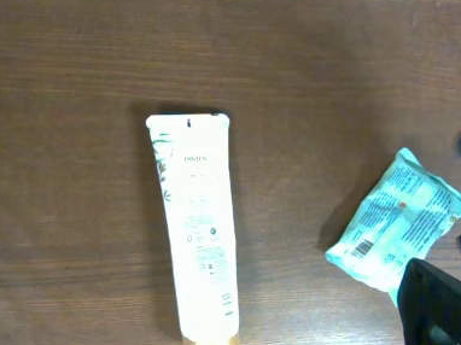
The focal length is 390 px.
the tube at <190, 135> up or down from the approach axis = Down
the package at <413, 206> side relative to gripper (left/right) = Right
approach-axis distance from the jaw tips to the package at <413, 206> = 23 cm
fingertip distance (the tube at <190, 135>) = 25 cm
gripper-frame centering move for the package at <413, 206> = Right 21 cm / down 13 cm
